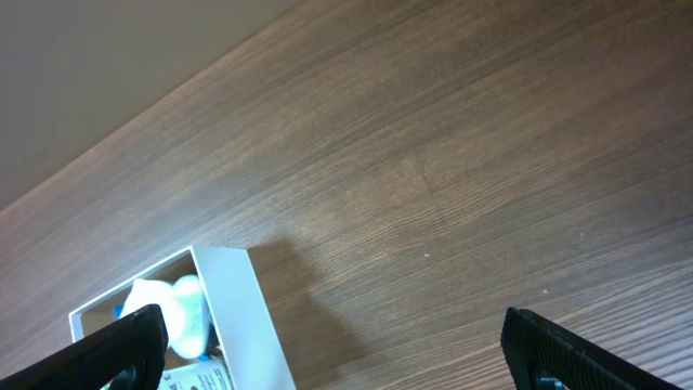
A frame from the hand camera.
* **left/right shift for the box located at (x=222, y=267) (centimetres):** 13.6 left
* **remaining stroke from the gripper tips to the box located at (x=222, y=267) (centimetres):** 24.9
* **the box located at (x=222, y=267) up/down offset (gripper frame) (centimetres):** 16.6 down
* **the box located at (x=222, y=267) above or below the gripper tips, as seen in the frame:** above
